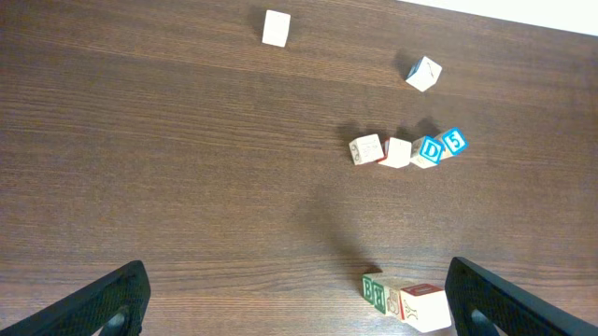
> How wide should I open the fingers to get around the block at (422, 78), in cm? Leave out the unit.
3.7
